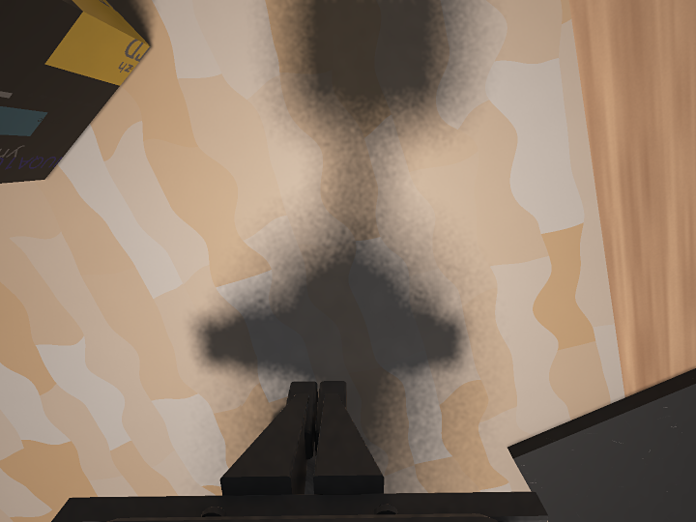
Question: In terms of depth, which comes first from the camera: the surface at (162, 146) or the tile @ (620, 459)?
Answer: The surface at (162, 146)

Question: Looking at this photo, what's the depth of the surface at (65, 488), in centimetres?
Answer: 15.9 cm

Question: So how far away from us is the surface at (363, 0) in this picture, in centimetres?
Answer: 10.3 cm

